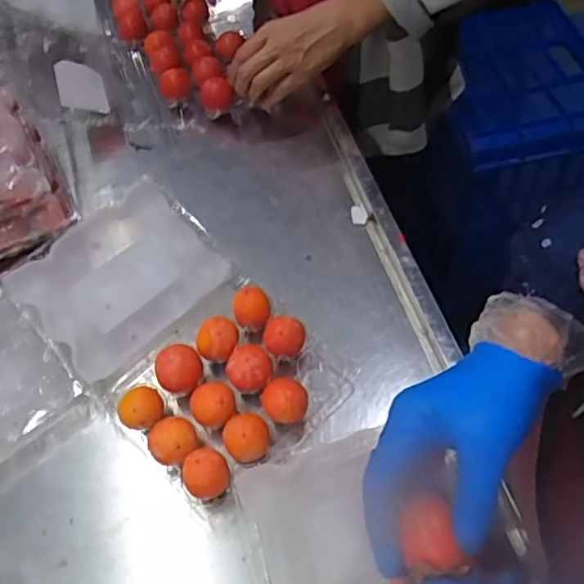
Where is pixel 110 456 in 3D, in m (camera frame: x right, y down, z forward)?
(-0.166, 0.150, 0.560)

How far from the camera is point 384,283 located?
64.2 cm

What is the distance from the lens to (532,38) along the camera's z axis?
1.23 meters

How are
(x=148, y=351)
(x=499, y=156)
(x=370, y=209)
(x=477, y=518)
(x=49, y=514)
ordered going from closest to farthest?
(x=477, y=518), (x=49, y=514), (x=148, y=351), (x=370, y=209), (x=499, y=156)

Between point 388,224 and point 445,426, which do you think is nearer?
point 445,426

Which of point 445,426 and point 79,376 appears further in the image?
point 79,376

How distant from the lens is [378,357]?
1.973 feet

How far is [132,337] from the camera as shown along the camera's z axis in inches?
24.30

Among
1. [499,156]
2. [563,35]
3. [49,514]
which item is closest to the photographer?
[49,514]

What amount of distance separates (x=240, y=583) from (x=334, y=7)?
1.975 ft

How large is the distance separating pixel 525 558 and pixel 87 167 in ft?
2.10

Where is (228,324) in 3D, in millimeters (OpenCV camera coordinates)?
(-60, 31, 581)

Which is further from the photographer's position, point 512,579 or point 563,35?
point 563,35

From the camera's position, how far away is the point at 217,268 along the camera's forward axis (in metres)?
0.64

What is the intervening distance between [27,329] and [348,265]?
33.2 centimetres

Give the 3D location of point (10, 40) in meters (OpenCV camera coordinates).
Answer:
(-0.369, -0.329, 0.804)

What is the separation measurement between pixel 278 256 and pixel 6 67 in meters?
0.48

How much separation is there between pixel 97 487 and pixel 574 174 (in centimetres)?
101.8

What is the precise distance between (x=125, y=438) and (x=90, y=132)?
0.41 meters

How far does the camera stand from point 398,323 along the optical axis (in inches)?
24.52

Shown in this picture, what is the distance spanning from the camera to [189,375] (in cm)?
57.3

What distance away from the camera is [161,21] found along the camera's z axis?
0.88 m

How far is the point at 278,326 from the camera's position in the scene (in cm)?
56.7
